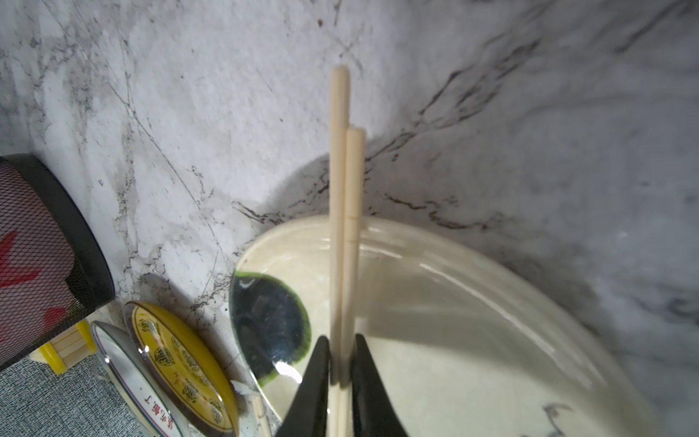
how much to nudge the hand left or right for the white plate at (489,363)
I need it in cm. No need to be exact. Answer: Close to 5 cm right.
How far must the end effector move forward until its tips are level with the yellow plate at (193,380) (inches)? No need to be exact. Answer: Approximately 4 in.
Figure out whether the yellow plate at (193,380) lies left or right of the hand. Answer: From what I can see, left.
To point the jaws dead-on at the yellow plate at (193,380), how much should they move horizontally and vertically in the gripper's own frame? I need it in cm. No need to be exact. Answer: The gripper should go 15 cm left and 17 cm down.
